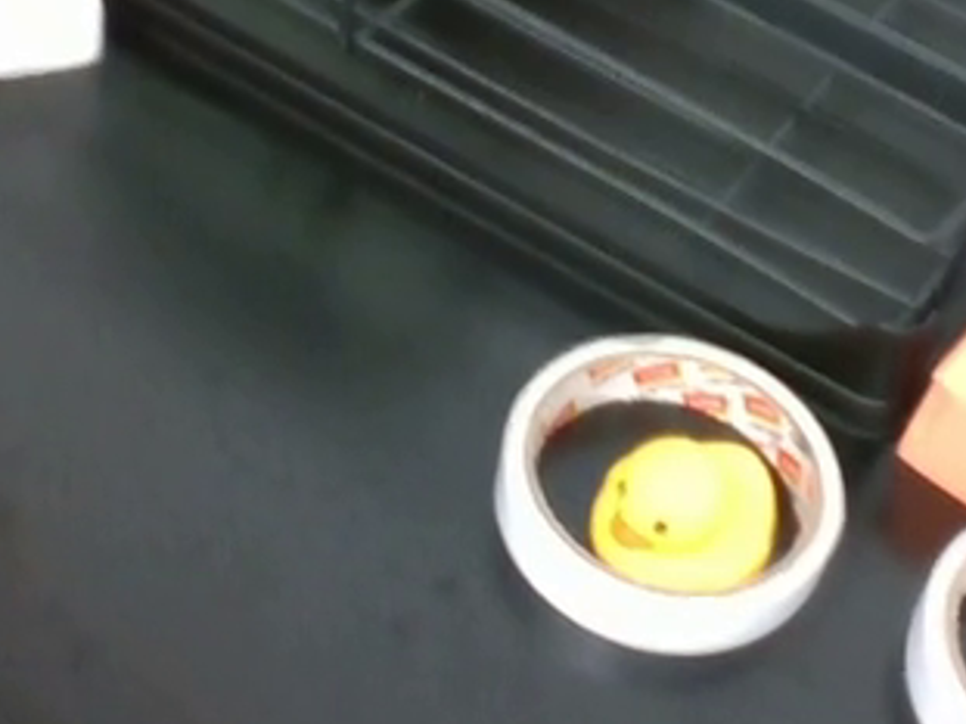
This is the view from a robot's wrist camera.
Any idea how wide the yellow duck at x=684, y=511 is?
The yellow duck at x=684, y=511 is approximately 4.8 centimetres in width.
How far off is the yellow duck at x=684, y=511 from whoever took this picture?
From where the picture was taken, the yellow duck at x=684, y=511 is about 48.1 centimetres away.
